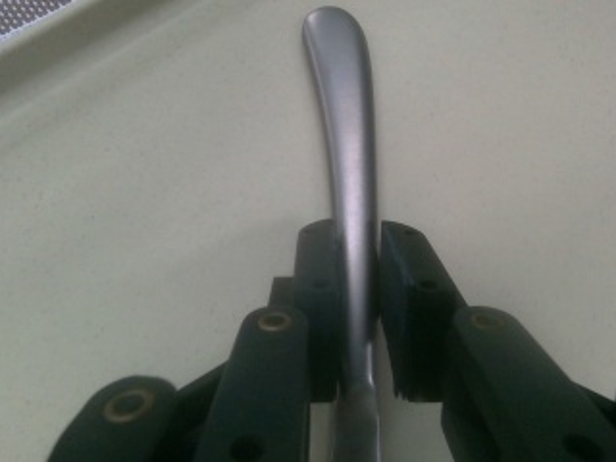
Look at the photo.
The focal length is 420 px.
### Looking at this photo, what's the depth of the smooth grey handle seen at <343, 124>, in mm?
102 mm

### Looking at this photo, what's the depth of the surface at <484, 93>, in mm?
127 mm

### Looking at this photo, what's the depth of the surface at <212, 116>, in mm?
121 mm

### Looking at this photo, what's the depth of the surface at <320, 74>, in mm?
109 mm

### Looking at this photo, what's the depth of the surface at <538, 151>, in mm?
125 mm

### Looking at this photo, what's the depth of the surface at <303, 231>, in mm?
103 mm

